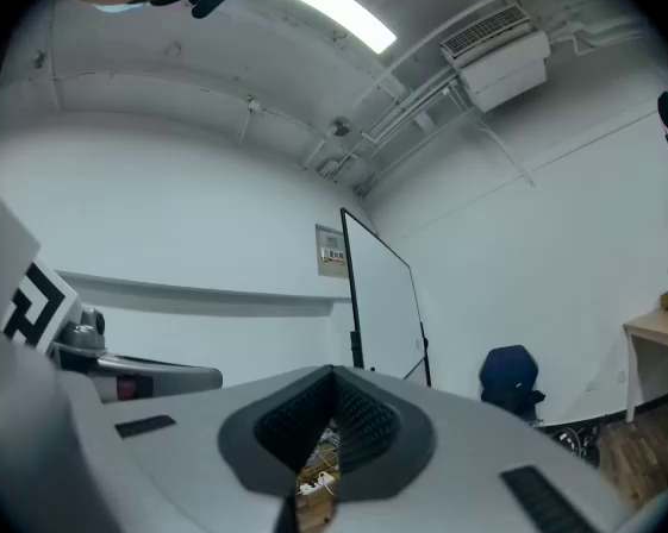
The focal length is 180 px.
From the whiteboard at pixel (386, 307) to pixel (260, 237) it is 1.061 m.
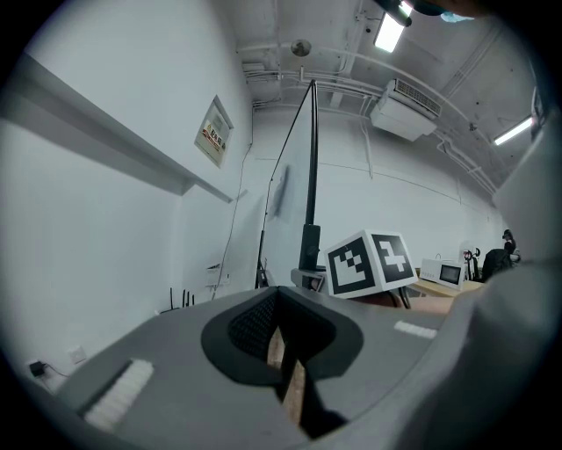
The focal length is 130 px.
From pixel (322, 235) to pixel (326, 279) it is 1.502 m.
